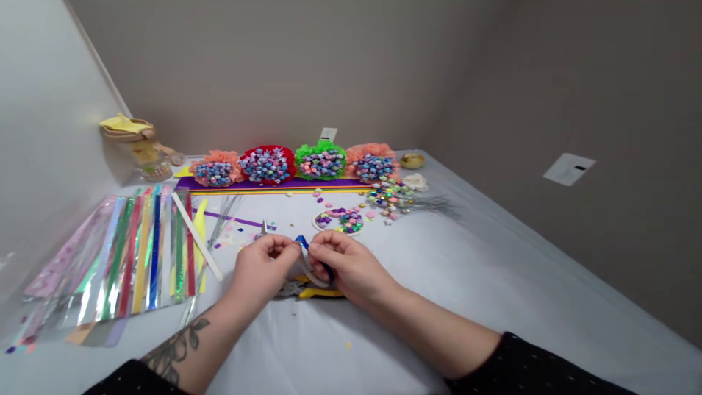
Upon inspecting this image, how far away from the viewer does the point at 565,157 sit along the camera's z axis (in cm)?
47.7

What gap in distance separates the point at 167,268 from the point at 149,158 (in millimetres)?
319

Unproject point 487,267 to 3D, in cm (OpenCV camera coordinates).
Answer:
(19.5, 13.6, 45.4)

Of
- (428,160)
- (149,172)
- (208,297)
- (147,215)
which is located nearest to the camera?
(208,297)

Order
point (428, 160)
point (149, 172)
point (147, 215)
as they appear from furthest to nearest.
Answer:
point (428, 160)
point (149, 172)
point (147, 215)

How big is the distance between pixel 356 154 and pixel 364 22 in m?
0.831

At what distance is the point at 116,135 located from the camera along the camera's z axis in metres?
0.321

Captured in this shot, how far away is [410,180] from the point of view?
1.887 ft

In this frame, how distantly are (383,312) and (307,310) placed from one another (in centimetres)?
9.7

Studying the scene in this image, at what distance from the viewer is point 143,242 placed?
30.6cm

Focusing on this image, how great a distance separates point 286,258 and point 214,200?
26.1 cm

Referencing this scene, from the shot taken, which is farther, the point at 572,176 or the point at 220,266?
the point at 572,176

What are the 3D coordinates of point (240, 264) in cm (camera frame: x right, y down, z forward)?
(-13.1, 10.9, 26.7)

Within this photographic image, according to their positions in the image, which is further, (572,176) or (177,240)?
(572,176)

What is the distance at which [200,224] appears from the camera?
0.375 metres

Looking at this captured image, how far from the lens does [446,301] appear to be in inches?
15.34

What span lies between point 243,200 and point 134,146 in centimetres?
27.0

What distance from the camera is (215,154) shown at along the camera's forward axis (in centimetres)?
42.5

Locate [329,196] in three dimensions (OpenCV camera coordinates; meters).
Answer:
(-0.047, -0.001, 0.504)

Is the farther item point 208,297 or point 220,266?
point 220,266

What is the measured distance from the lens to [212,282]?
317 mm

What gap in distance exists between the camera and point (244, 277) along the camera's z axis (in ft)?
0.833

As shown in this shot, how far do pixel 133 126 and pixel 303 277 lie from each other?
1.541 feet
